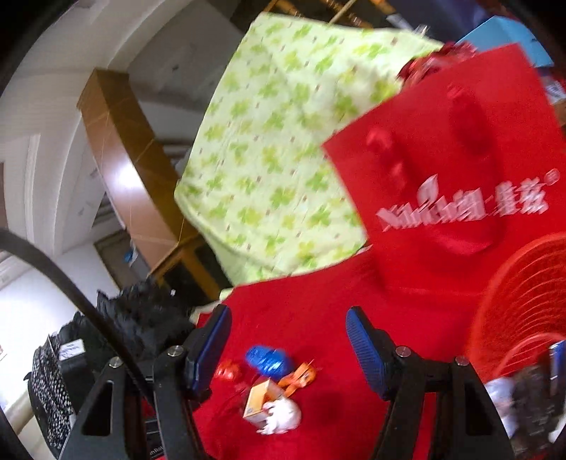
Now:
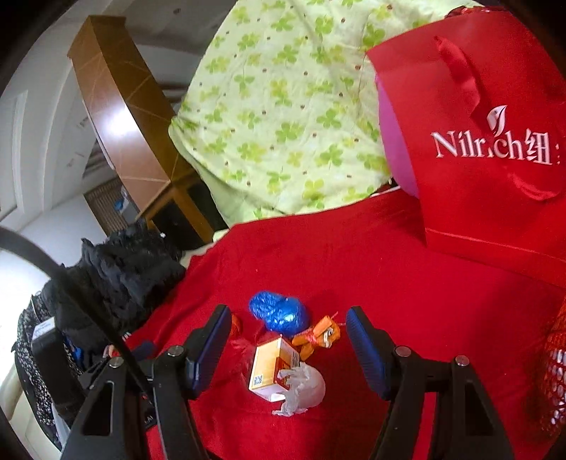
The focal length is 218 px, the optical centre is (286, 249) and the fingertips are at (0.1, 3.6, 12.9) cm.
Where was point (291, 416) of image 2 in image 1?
[272, 434]
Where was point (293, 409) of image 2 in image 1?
[273, 428]
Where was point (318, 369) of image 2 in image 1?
[298, 403]
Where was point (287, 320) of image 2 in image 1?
[274, 366]
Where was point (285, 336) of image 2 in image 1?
[273, 379]
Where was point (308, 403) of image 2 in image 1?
[285, 425]
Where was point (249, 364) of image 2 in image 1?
[246, 400]
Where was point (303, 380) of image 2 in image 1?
[281, 408]
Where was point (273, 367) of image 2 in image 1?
[261, 400]
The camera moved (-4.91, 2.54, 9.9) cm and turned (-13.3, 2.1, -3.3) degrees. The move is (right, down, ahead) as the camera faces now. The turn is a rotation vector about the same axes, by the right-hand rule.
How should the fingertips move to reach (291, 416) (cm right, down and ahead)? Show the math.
Match in image 1: (272, 434)
Lens distortion: too large to triangulate
Depth by eye ~ 22.1 cm
Right of the camera ~ 0.6 cm
Down from the camera ~ 21.7 cm
Offset = (right, down, depth) - fingertips = (0.6, 21.7, 22.1) - (0.1, 3.6, 12.9) = (0.5, 18.1, 9.2) cm
Between the fingers? no
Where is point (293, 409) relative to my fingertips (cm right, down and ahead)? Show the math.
Match in image 1: (273, 428)
Lens distortion: too large to triangulate
Depth by eye ~ 18.4 cm
Right of the camera ~ 0.7 cm
Down from the camera ~ 16.9 cm
Offset = (right, down, depth) - fingertips = (0.7, 16.9, 18.4) - (0.1, 3.6, 12.9) = (0.6, 13.3, 5.5) cm
Between the fingers? no
